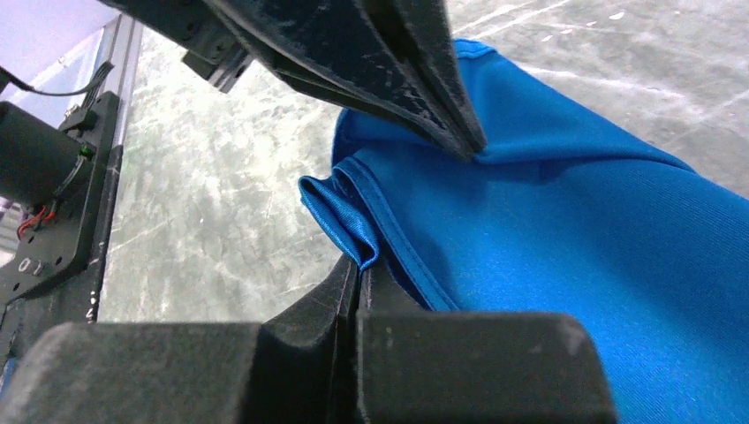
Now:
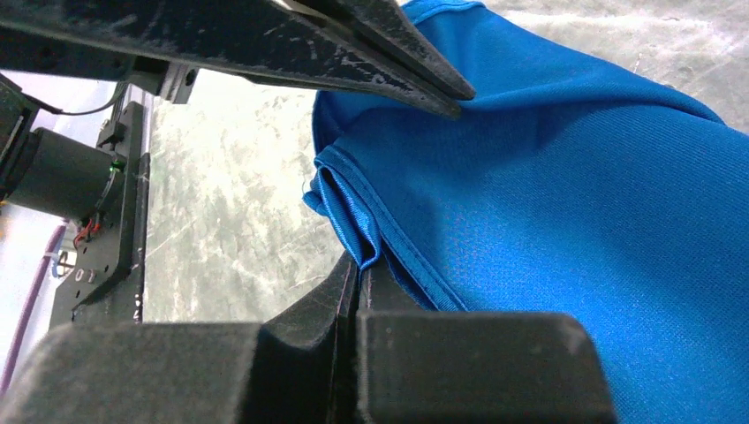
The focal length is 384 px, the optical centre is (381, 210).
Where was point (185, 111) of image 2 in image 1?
[170, 109]
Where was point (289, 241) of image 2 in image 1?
[282, 247]
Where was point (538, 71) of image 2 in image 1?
[546, 114]
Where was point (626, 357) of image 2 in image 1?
[617, 370]
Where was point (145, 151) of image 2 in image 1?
[117, 143]
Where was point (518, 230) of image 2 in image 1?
[520, 251]
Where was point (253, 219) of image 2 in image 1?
[243, 222]
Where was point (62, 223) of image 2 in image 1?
[2, 208]
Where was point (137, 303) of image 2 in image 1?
[92, 301]
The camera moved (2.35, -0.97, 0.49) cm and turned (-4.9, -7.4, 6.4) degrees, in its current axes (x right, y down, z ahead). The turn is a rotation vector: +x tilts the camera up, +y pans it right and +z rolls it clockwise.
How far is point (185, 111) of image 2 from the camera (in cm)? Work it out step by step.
Same point in image 1: (170, 109)
Lens distortion: small
Without the rotation = (170, 109) rotated by (4.9, 7.4, -6.4) degrees = (216, 101)
Disparity in x = 216 − 185 = 31 px
Pixels from centre = 216 − 381 = -165 px
Depth = (focal length × move right − pixels from centre × move ahead) ÷ disparity = (384 × 2.35 − (-165) × 0.49) ÷ 31 = (902.4 − (-80.85)) ÷ 31 = 983.25 ÷ 31 = 31.7 cm
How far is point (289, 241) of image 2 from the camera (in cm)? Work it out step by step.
Same point in image 1: (282, 247)
Lens distortion: small
Without the rotation = (282, 247) rotated by (4.9, 7.4, -6.4) degrees = (337, 221)
Disparity in x = 337 − 289 = 48 px
Pixels from centre = 337 − 381 = -44 px
Depth = (focal length × move right − pixels from centre × move ahead) ÷ disparity = (384 × 2.35 − (-44) × 0.49) ÷ 48 = (902.4 − (-21.56)) ÷ 48 = 923.96 ÷ 48 = 19.2 cm
